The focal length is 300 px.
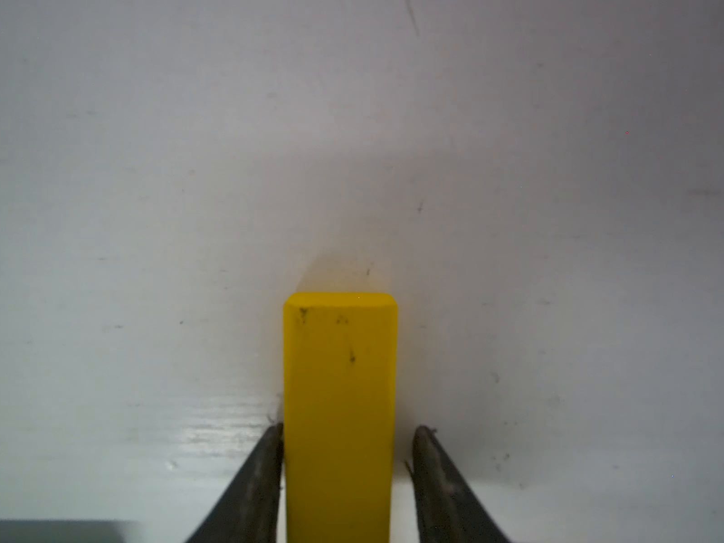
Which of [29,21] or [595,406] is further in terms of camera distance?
[595,406]

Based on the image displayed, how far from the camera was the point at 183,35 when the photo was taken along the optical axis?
0.074 metres

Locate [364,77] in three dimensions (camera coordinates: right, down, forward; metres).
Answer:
(0.000, -0.047, 0.079)

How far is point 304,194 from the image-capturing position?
0.082 m

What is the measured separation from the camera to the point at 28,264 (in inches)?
3.07

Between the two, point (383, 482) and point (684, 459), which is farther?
point (684, 459)

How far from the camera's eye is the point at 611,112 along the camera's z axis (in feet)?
0.281

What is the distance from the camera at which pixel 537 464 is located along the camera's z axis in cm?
10.0

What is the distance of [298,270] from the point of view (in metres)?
0.086

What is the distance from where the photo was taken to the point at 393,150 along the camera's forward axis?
0.271 feet

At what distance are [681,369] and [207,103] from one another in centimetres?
15.3

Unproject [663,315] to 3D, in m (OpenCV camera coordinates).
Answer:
(0.087, 0.012, 0.095)

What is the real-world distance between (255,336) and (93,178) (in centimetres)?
5.9

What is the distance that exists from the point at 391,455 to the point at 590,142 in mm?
95

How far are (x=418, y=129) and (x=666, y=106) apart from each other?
6.6 centimetres

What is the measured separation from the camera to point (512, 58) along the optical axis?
82 millimetres
